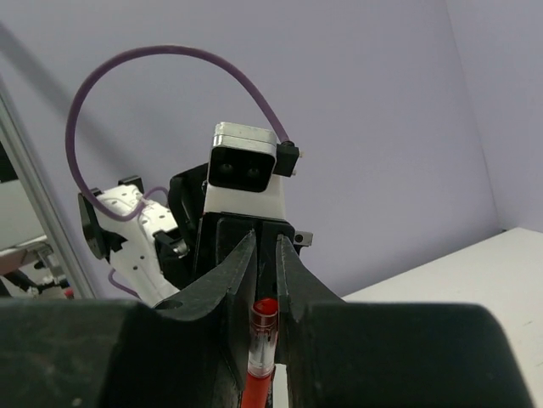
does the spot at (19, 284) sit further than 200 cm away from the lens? No
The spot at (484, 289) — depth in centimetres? 61.2 cm
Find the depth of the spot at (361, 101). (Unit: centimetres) 78.9 cm
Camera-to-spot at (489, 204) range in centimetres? 87.4 cm
